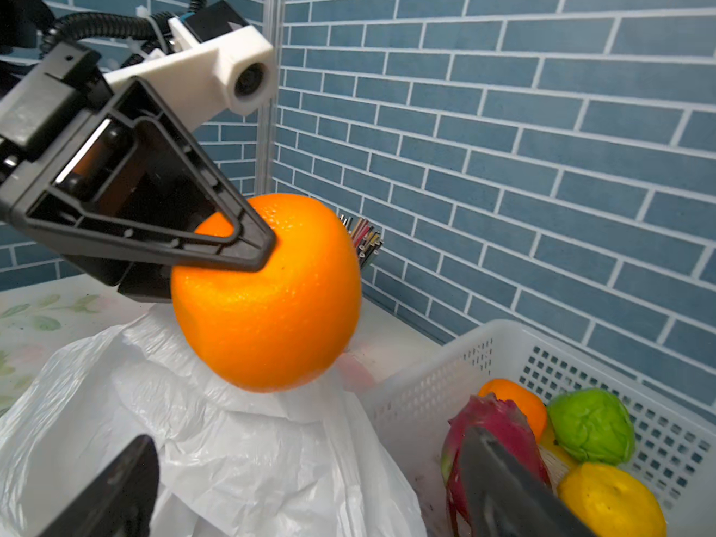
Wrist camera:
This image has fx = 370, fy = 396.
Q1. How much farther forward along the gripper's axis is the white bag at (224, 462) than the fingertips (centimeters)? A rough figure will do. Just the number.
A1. 9

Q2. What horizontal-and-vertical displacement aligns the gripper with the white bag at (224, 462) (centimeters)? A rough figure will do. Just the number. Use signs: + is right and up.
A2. [-5, -13]

